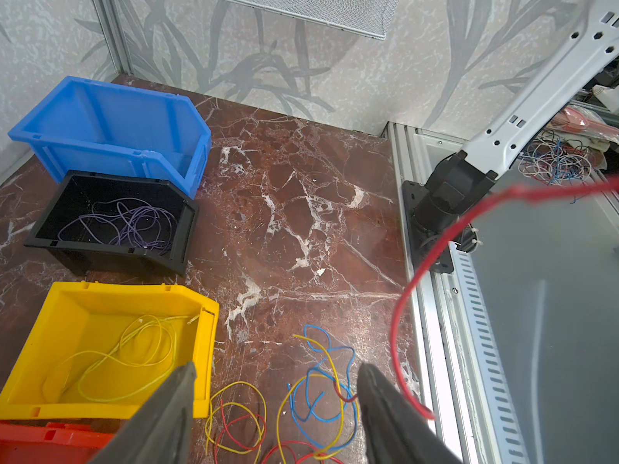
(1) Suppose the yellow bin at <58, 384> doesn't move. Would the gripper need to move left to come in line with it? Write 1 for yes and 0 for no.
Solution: 1
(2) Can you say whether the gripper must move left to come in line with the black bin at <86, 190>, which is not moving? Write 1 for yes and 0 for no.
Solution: 1
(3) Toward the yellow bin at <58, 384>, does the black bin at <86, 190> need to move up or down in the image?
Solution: down
